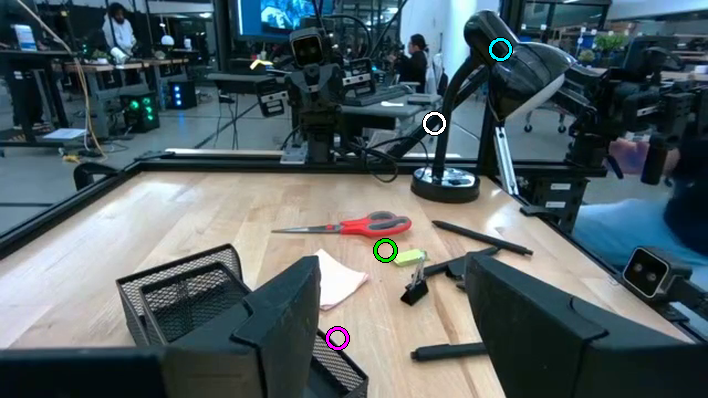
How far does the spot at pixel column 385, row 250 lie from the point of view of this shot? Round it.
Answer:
0.47 m
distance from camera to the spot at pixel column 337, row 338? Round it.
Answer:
0.32 m
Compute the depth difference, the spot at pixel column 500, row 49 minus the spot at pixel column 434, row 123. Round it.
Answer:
-0.20 m
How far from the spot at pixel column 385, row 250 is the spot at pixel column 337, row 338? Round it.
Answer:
0.17 m
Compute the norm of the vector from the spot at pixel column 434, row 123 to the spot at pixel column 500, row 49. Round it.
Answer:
0.22 m
